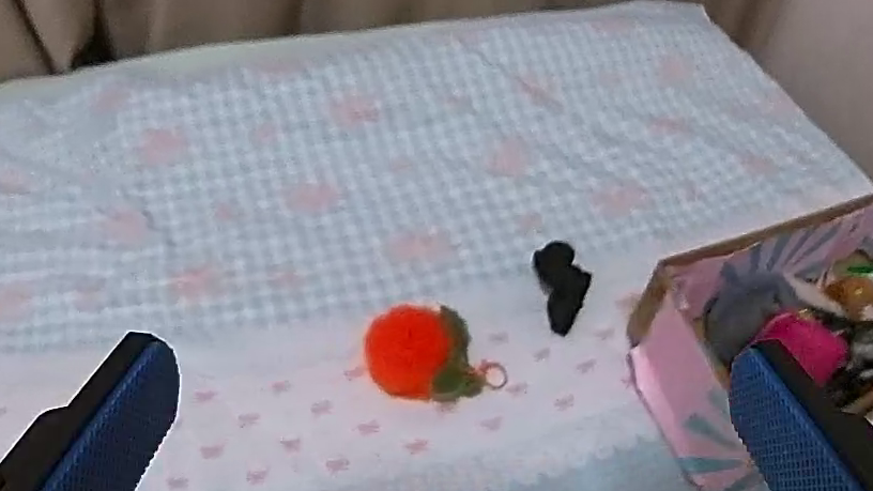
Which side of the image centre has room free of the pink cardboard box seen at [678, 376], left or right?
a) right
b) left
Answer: b
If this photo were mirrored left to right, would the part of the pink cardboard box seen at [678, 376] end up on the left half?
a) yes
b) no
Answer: a
